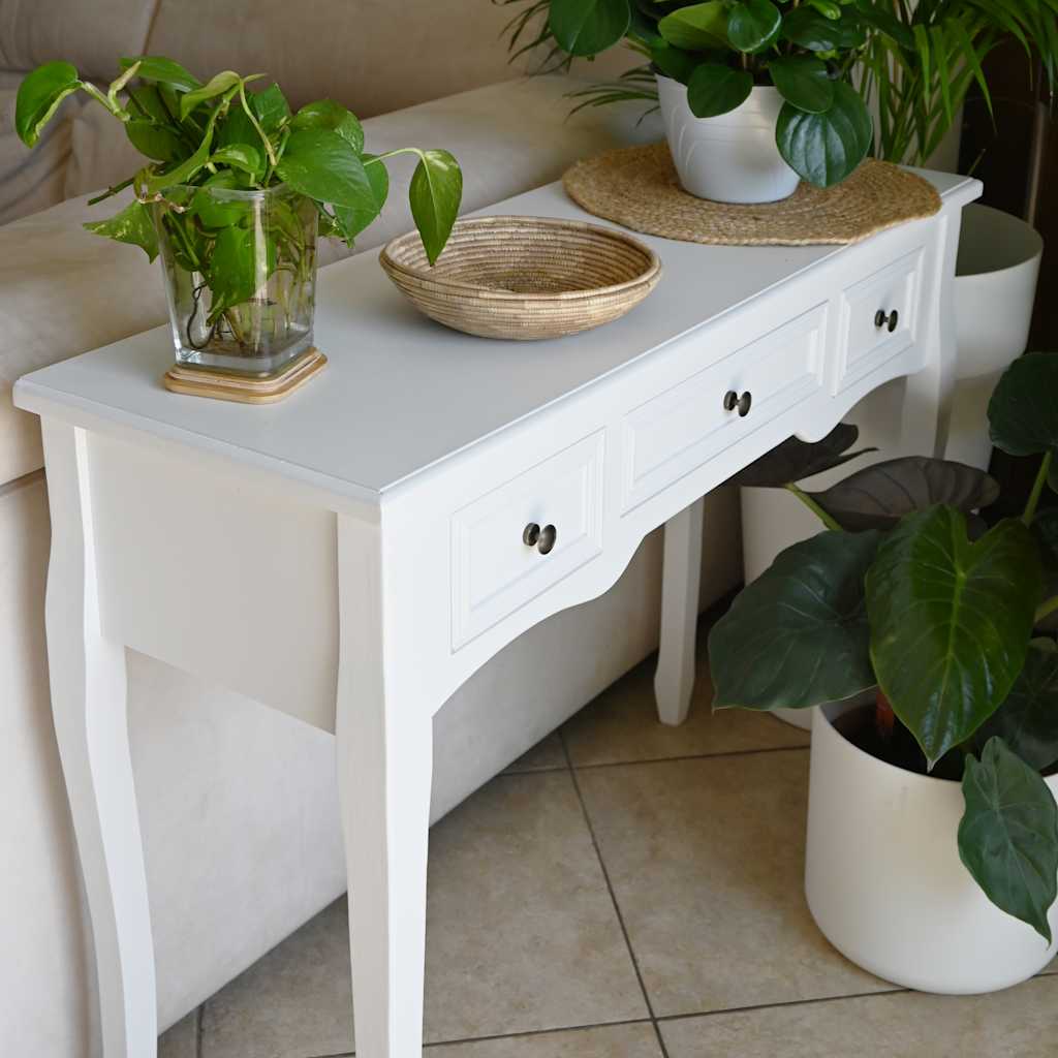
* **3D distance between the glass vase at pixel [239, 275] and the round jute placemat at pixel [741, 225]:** 2 feet
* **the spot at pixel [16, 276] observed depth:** 6 feet
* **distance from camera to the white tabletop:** 6 feet
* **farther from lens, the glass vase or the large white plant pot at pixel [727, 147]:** The large white plant pot
